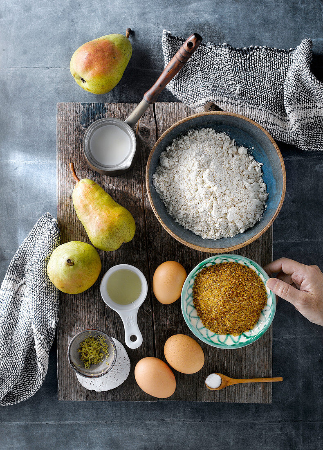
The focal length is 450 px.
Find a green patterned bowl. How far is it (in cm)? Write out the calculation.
Pixel: (225, 338)
Edges: (187, 277), (261, 334)
Size in pixels = √((261 - 187)² + (334 - 277)²) = 93 px
Real size ≈ 12.6 cm
Depth = focal length × real size / size in pixels = 450 × 12.6 / 93 = 61.0 cm
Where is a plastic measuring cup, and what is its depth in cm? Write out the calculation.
Pixel: (128, 308)
Edges: (119, 264), (135, 347)
Size in pixels = √((135 - 119)² + (347 - 264)²) = 85 px
Real size ≈ 11.4 cm
Depth = focal length × real size / size in pixels = 450 × 11.4 / 85 = 60.4 cm
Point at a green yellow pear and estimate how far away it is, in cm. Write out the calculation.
Pixel: (101, 215)
Edges: (70, 164), (122, 243)
Size in pixels = √((122 - 70)² + (243 - 164)²) = 95 px
Real size ≈ 12.2 cm
Depth = focal length × real size / size in pixels = 450 × 12.2 / 95 = 57.8 cm
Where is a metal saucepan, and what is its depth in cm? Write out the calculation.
Pixel: (133, 119)
Edges: (94, 169), (198, 34)
Size in pixels = √((198 - 94)² + (169 - 34)²) = 170 px
Real size ≈ 22.5 cm
Depth = focal length × real size / size in pixels = 450 × 22.5 / 170 = 59.6 cm
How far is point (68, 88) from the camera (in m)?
0.725
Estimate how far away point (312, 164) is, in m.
0.720
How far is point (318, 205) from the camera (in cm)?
72.1
